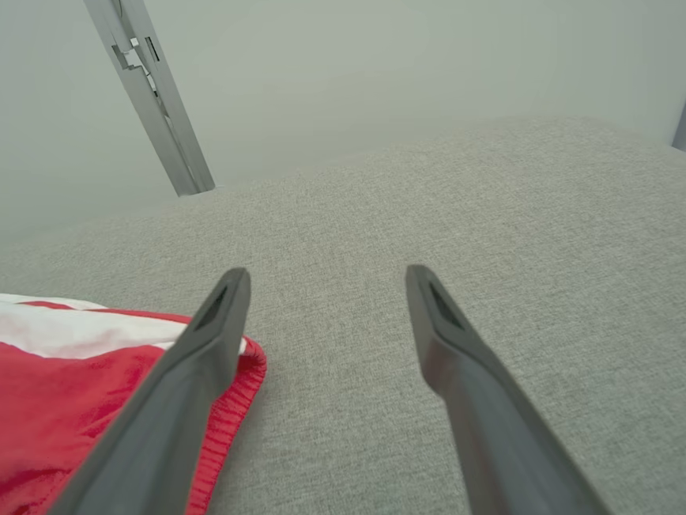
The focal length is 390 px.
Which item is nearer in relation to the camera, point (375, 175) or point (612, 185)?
point (612, 185)

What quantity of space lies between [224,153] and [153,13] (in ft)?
0.77

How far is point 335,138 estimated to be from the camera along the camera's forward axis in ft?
2.30

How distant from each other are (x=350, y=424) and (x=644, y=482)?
115mm

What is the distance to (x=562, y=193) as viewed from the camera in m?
0.30

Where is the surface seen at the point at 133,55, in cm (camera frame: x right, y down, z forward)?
(-32.1, -31.1, 56.3)

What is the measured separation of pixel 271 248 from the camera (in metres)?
0.29

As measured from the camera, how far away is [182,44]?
569 mm

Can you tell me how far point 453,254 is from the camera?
0.26m

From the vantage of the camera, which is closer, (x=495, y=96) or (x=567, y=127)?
(x=567, y=127)

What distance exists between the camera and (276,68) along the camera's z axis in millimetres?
614

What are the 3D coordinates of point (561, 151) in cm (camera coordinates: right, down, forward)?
(19.4, -9.4, 35.6)

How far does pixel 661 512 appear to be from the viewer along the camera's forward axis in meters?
0.15

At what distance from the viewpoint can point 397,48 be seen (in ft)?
2.07

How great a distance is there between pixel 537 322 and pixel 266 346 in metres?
0.15

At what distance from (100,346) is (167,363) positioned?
0.18 meters

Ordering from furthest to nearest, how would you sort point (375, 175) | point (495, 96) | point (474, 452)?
point (495, 96), point (375, 175), point (474, 452)
